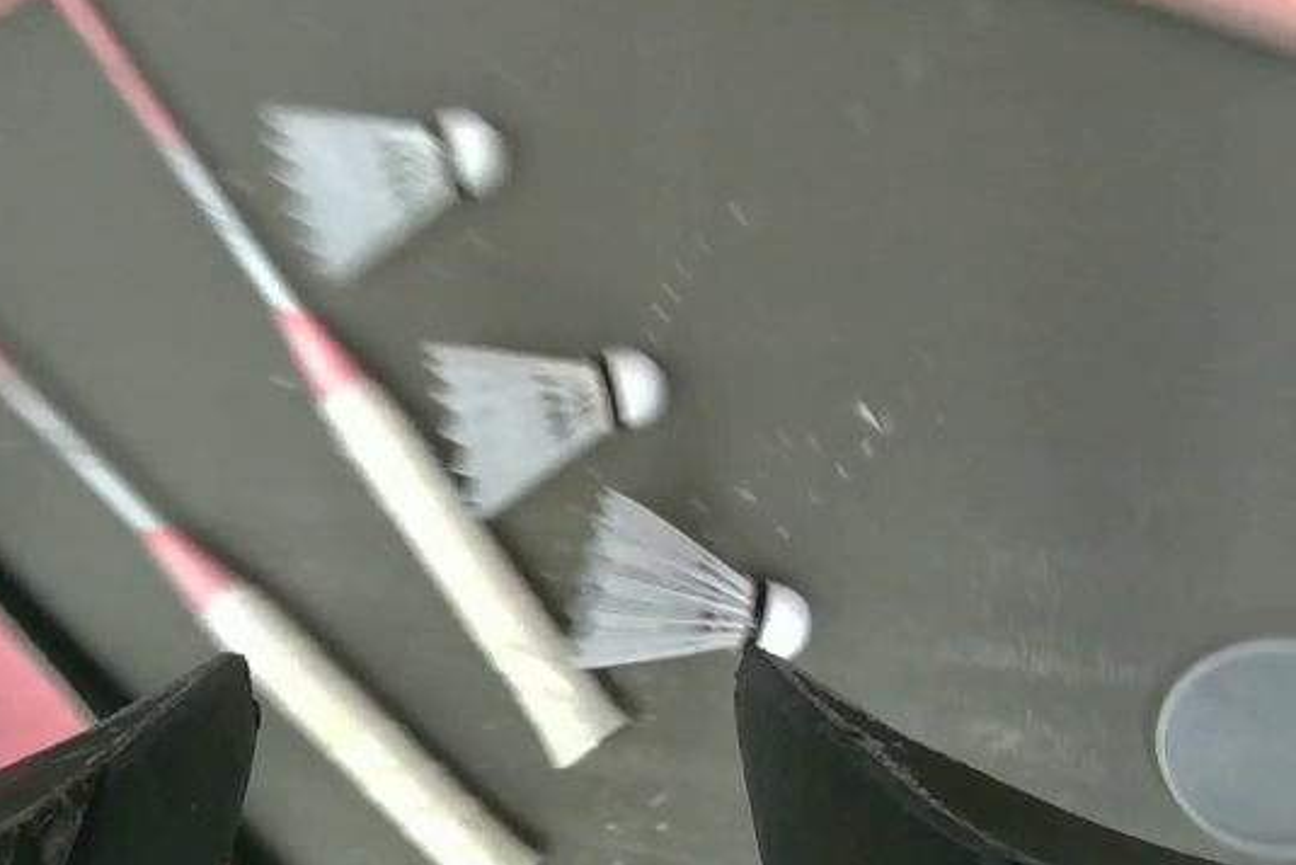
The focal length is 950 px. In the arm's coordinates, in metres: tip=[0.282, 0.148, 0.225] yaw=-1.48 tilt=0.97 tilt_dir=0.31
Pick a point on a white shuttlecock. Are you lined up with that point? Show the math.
White shuttlecock: at (524, 413)
Spot straight below the gripper: (673, 636)
Error right in the image ≈ -0.049 m
Error up in the image ≈ 0.079 m
Image right, in the arm's axes = (cos(yaw), sin(yaw)) = (cos(-1.48), sin(-1.48)) = (0.091, -0.996)
Image up, in the arm's axes = (-sin(yaw), cos(yaw)) = (0.996, 0.091)
Move = error right × image right + error up × image up = -0.049 × (0.091, -0.996) + 0.079 × (0.996, 0.091) = (0.074, 0.056) m
Target = tip + move = (0.282, 0.148) + (0.074, 0.056) = (0.356, 0.204) m
Distance to move = √(0.074² + 0.056²) = 0.093 m
Lined up (within 0.02 m)? 0.093 ≥ 0.02, so no
